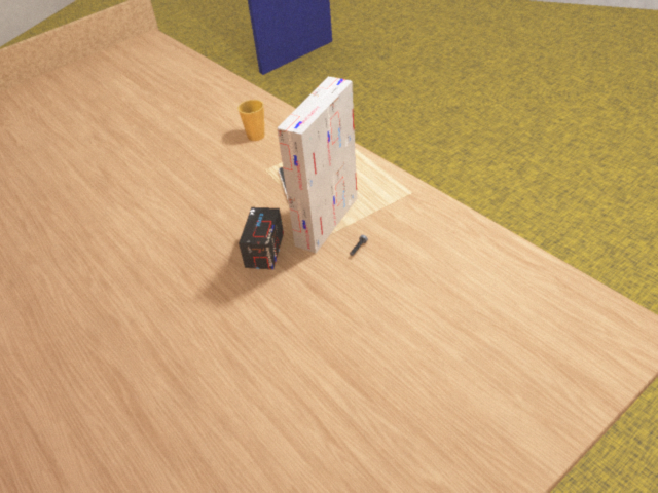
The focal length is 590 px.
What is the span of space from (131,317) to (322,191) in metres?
0.470

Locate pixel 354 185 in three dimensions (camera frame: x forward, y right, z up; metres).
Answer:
(1.368, 0.057, 0.140)

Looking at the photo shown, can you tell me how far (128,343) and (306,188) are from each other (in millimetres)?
465

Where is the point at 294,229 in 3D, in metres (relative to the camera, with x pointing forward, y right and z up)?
(1.271, -0.074, 0.036)

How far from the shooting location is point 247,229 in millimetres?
1247

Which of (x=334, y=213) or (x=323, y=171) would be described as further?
(x=334, y=213)

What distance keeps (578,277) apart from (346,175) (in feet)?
1.679

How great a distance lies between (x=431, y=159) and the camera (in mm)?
2704

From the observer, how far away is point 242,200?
4.719ft

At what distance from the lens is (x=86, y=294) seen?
1.251m

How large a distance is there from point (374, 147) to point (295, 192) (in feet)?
5.504

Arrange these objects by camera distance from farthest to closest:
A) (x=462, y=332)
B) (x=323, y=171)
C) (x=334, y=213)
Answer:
(x=334, y=213) → (x=323, y=171) → (x=462, y=332)

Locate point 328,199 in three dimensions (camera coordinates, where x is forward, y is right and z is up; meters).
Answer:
(1.265, -0.001, 0.099)

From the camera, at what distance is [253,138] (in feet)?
5.282

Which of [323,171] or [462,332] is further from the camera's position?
[323,171]

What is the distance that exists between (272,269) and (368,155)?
44.7 centimetres

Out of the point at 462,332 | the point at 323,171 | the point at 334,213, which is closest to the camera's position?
the point at 462,332

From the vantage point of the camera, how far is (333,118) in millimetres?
1173

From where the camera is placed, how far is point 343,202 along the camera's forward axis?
4.411 ft

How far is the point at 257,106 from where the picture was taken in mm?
1600

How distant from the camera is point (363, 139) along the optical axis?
2859 millimetres

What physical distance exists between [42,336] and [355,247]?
669 mm
